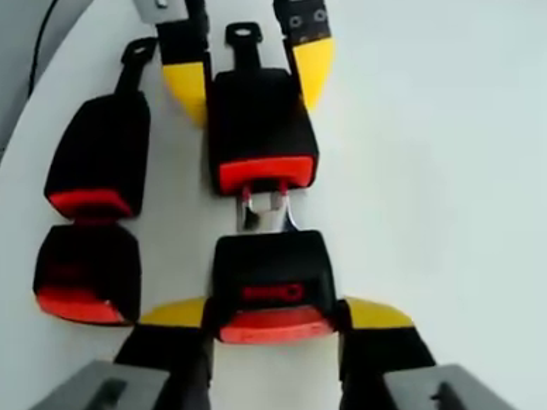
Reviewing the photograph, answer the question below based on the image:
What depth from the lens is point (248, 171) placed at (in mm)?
133

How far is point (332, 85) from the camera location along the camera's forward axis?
0.188m

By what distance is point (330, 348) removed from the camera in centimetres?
12.6

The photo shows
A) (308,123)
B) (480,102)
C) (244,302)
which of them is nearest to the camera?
(244,302)

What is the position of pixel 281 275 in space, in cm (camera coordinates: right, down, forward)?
(0.3, 2.8, 11.6)

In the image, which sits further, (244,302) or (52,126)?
(52,126)

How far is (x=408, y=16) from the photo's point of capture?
0.236 m

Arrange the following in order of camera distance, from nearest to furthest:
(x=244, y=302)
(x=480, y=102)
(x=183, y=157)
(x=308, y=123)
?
(x=244, y=302) → (x=308, y=123) → (x=183, y=157) → (x=480, y=102)

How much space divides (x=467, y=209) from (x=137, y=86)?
232 mm

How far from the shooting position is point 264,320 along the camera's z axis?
110mm

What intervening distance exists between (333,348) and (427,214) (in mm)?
88

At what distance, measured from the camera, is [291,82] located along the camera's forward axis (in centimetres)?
15.2

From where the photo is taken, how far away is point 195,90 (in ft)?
0.465

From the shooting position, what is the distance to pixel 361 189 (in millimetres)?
158

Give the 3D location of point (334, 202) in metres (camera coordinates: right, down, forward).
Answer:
(0.032, -0.001, 0.155)

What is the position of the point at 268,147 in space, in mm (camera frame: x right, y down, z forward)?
(-2, -26, 131)

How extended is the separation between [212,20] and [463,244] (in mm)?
255

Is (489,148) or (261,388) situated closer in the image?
(261,388)

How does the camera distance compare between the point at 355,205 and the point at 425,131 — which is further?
the point at 425,131

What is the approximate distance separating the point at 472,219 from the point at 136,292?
0.618 ft

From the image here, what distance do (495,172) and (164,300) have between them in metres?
0.219

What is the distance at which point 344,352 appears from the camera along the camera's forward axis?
8.8 centimetres

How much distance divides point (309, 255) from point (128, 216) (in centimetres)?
9.1
